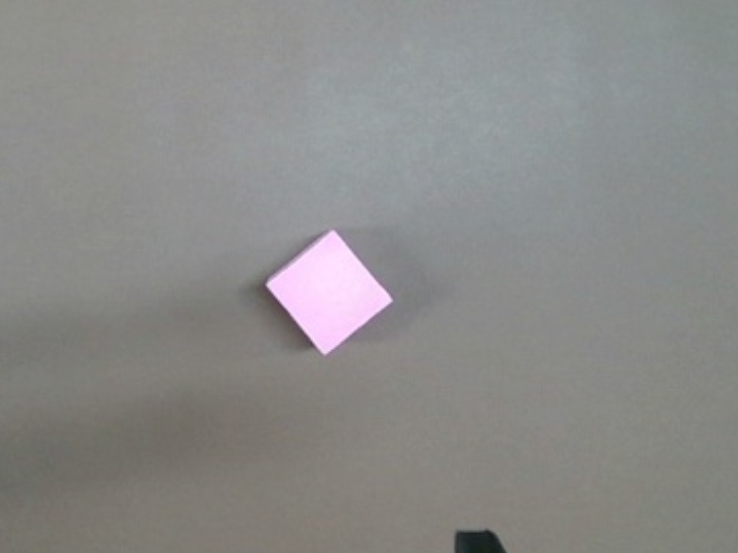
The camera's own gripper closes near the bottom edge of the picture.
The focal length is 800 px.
Is the pink matte cube at (x=323, y=286) left or right of the gripper, and by how much, in m? -> right by 0.046 m
What's the remaining forward stroke to the pink matte cube at (x=323, y=286), in m? -> 0.373 m
